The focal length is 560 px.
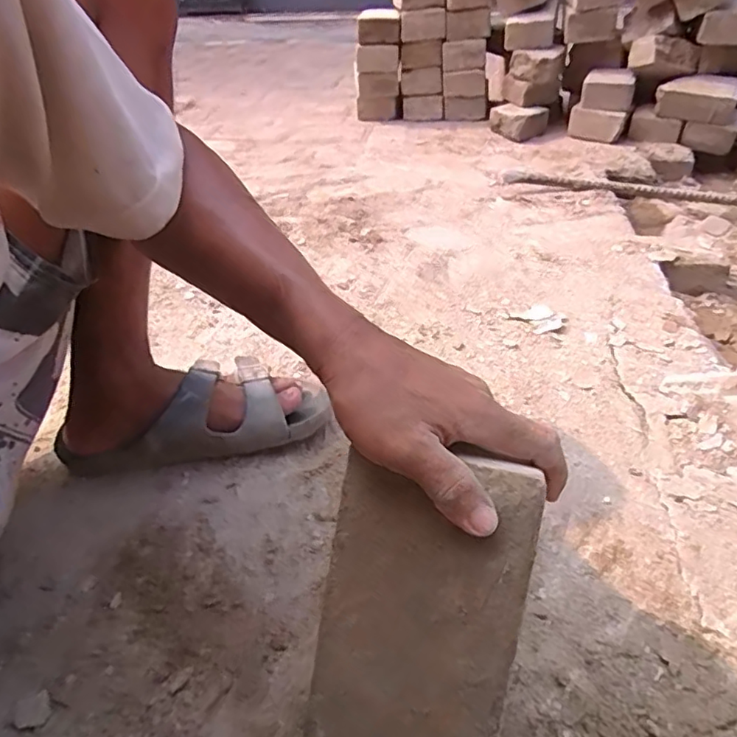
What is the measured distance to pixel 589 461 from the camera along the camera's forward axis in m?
0.53

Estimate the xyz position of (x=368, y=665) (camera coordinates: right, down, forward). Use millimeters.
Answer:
(0, 160, 304)

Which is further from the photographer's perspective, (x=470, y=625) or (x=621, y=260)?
(x=621, y=260)

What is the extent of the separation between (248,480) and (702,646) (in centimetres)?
38.8

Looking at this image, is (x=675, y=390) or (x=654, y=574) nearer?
(x=654, y=574)

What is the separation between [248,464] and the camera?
554 millimetres

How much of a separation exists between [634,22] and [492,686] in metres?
1.36

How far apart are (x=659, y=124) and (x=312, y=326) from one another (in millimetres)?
1221

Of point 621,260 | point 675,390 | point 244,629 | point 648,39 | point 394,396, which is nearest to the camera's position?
point 394,396

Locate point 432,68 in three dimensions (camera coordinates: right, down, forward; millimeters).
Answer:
(156, -735, 1369)

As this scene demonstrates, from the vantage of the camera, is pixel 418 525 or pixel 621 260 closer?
pixel 418 525

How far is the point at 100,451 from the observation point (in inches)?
21.14

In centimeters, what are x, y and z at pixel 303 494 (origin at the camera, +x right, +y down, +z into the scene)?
(-6.1, 11.7, 52.6)

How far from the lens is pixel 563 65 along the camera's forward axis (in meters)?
1.31

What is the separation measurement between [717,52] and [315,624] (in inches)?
52.71

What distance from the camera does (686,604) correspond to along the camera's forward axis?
1.390 feet

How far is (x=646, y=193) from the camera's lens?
1.10 metres

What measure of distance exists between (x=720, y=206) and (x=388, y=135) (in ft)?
2.40

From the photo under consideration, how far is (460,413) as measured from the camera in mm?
288

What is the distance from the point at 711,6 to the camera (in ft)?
3.58

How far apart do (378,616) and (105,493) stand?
34.7cm

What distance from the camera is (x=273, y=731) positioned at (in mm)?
379

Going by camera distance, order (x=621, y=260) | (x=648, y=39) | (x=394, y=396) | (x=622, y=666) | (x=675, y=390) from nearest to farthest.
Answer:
(x=394, y=396) → (x=622, y=666) → (x=675, y=390) → (x=621, y=260) → (x=648, y=39)
